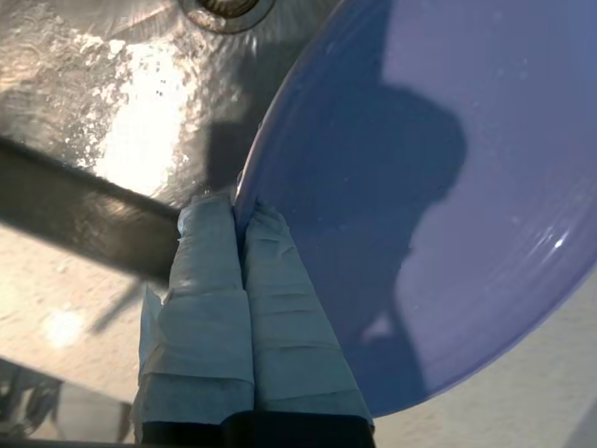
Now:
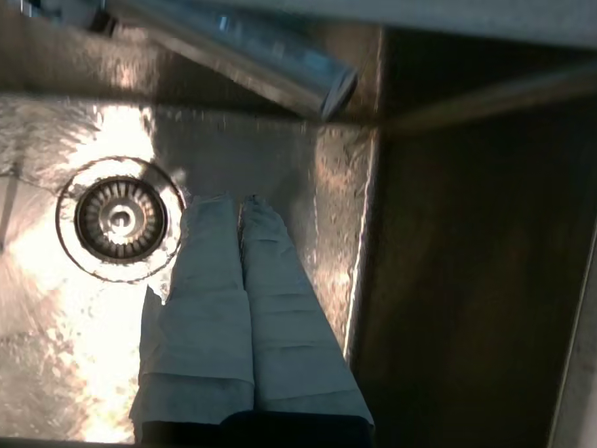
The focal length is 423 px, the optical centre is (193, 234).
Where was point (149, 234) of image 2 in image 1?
out of view
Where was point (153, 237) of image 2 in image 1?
[242, 3]
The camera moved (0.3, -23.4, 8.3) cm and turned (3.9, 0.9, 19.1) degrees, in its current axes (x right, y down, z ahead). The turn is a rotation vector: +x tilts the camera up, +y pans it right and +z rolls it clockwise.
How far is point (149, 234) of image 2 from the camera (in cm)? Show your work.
Match in image 1: out of view, so can't triangulate
Estimated depth ≈ 40.7 cm
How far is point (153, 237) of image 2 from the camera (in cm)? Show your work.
Match in image 1: (242, 3)
Lens distortion: small
With the camera's turn undone = (242, 3) rotated by (-3.9, -0.9, -19.1) degrees = (163, 37)
Shift in y = 37 − 237 = -200 px
Pixels from centre = 37 − 234 = -197 px
Depth = (focal length × move down − pixels from centre × move ahead) ÷ shift = (423 × (-23.4) − (-197) × 8.3) ÷ (-200) = (-9898.2 − (-1635.1)) ÷ (-200) = -8263.1 ÷ (-200) = 41.3 cm
